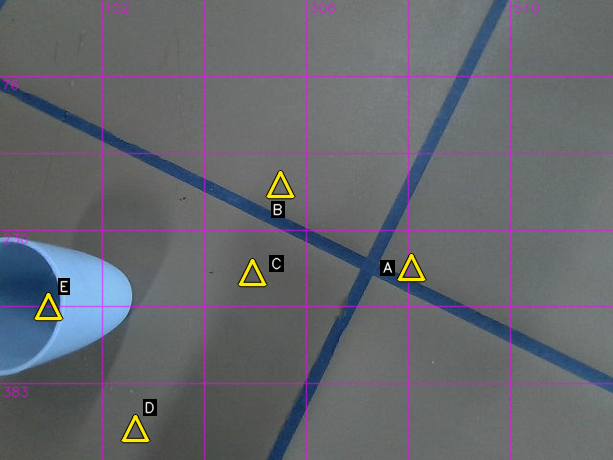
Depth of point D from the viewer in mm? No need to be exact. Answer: about 342 mm
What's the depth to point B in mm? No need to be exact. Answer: about 352 mm
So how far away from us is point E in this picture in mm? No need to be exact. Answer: about 342 mm
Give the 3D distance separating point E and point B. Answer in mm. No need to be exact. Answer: about 203 mm
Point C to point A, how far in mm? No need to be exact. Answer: about 122 mm
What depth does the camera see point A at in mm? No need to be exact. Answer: about 334 mm
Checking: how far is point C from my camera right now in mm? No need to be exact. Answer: about 346 mm
